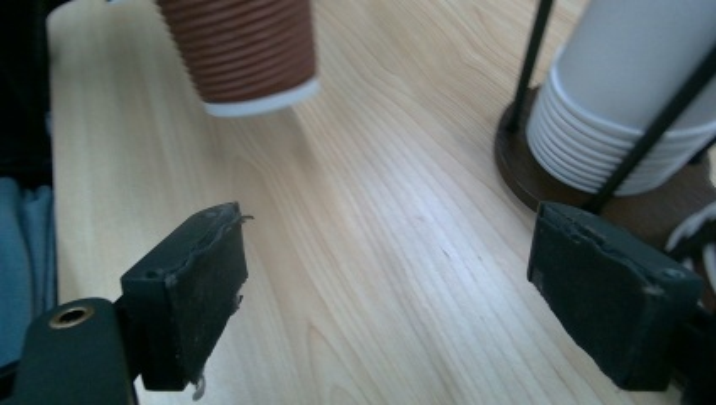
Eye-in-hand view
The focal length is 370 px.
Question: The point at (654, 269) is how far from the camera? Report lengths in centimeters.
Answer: Looks like 6.2 cm.

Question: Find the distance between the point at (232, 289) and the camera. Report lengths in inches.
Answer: It's roughly 3.4 in from the lens.

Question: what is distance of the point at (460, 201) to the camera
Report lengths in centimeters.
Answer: Maybe 21.2 cm.

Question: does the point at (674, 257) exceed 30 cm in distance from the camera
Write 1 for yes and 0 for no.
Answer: 0

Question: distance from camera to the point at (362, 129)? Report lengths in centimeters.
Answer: Estimated at 24.9 cm.

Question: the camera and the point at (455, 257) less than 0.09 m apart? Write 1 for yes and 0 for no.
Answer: 0

